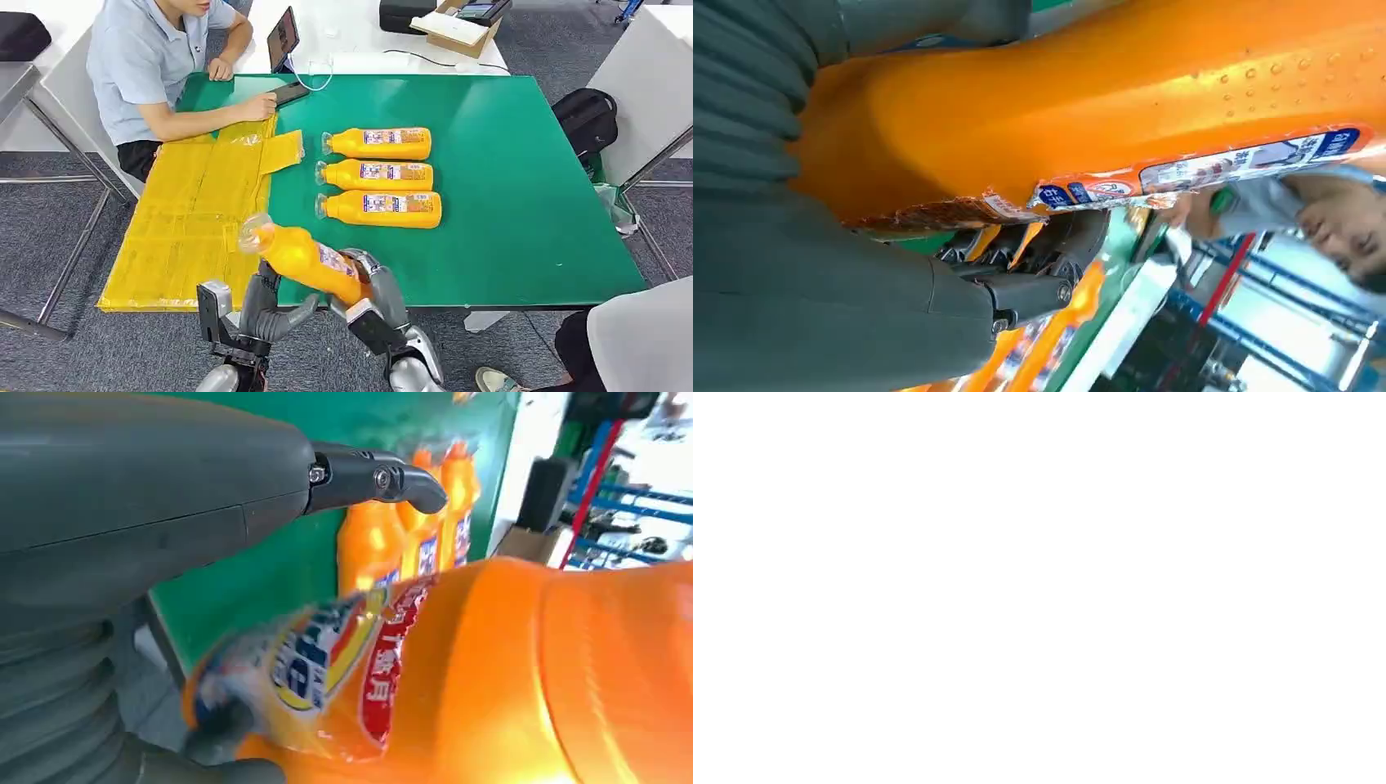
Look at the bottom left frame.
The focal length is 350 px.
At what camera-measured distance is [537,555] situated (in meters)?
0.841

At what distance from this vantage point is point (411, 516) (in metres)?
0.386

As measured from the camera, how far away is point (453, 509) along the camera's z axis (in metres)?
0.465
